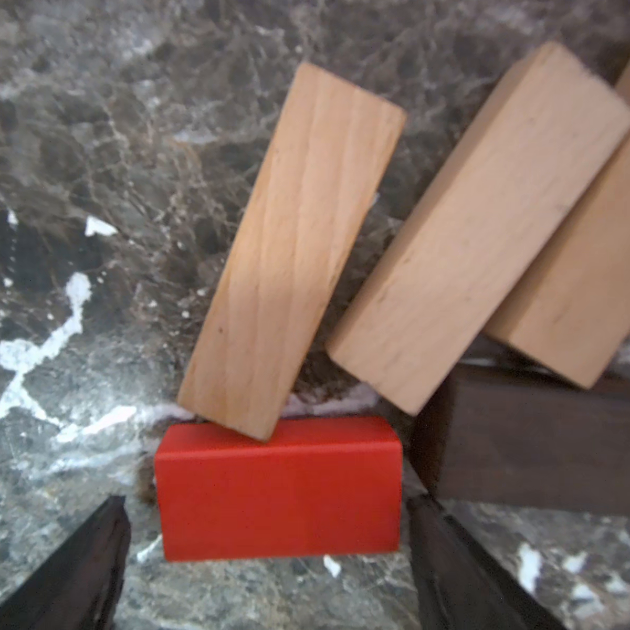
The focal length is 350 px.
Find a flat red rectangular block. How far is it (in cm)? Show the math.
Location: (280, 491)
Edge pixels: (156, 493), (401, 483)
Span in pixels = sqrt((401 - 156)^2 + (493 - 483)^2) = 245 px
Real span ≈ 6.0 cm
Depth = focal length * real span / span in pixels = 350 * 6.0 / 245 = 8.6 cm
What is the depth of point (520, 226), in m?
0.076
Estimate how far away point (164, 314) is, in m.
0.095
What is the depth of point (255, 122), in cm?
8.6
